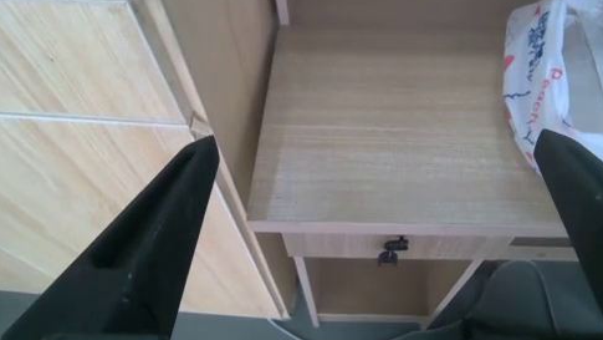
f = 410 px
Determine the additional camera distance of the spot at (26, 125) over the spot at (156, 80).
78 millimetres

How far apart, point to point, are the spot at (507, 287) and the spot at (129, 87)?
1074 millimetres

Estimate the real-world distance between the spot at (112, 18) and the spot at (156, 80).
59 millimetres

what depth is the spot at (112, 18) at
295 millimetres

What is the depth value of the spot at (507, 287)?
1074 millimetres

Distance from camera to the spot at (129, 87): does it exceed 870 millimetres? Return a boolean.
false

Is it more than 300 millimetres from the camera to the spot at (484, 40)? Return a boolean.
true

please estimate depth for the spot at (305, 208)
455 millimetres

